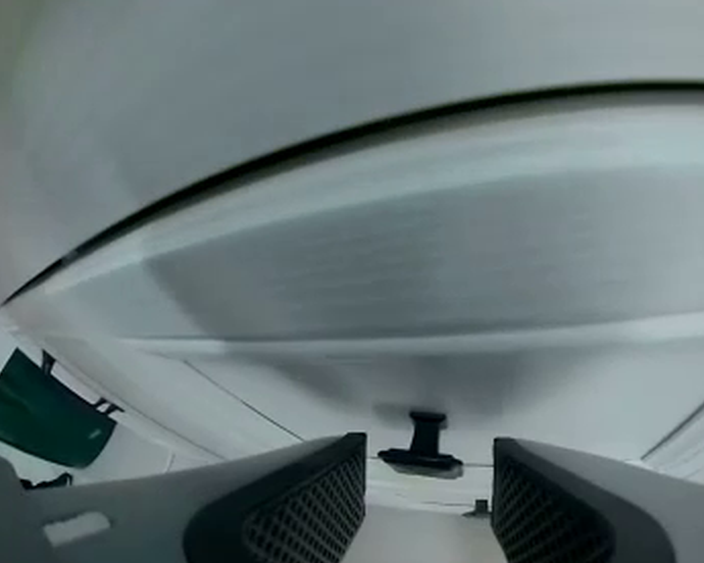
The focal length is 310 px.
Question: Distance of the point at (x=380, y=533) from the lens? In inches, please. Just the number.
Answer: 20.1

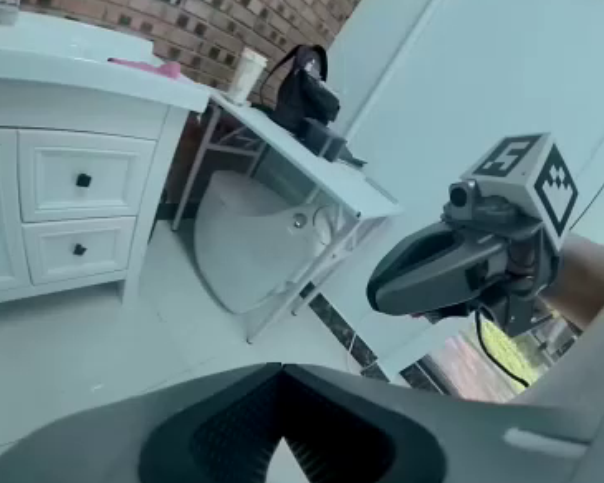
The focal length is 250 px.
Question: Distance of the point at (x=388, y=47) from the lens? In inches, please. Just the number.
Answer: 43.0

